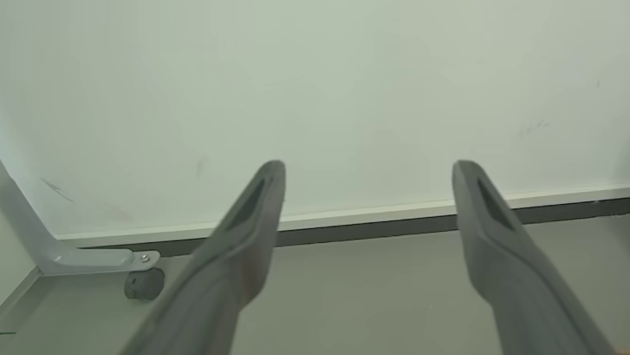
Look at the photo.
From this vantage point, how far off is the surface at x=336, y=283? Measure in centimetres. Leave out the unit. 72.9
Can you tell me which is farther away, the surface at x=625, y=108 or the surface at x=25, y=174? surface at x=25, y=174
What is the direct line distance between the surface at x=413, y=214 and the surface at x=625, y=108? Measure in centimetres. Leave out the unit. 39.3
